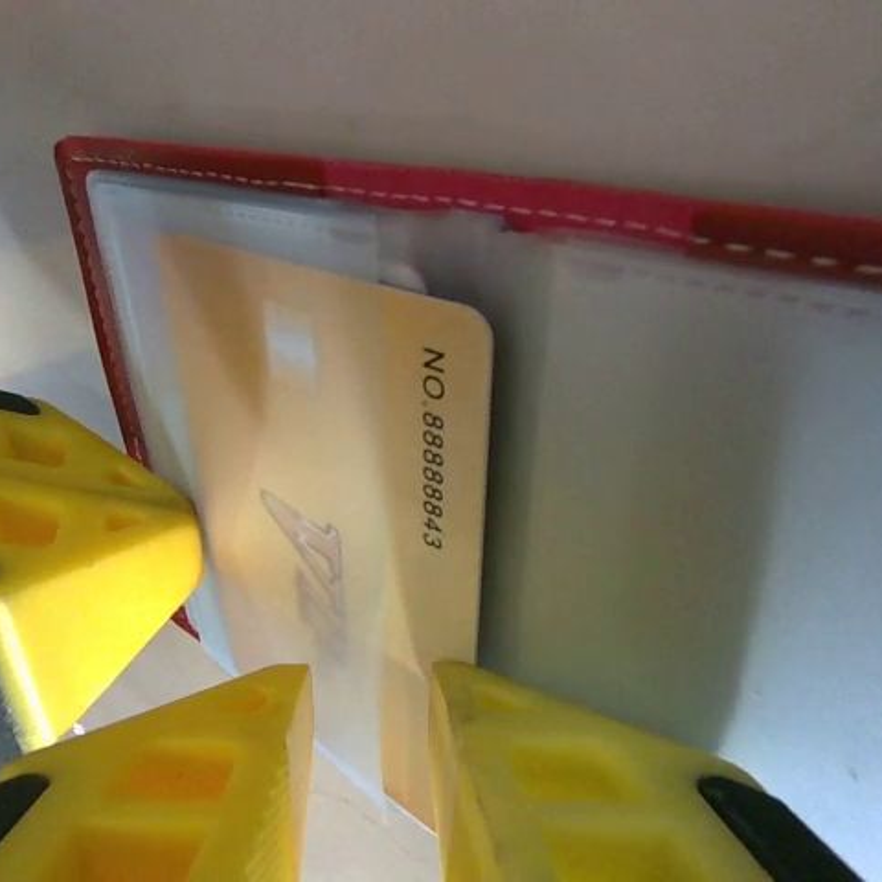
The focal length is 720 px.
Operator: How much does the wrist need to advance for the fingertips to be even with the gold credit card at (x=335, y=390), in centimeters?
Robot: About 1.5 centimeters along the axis.
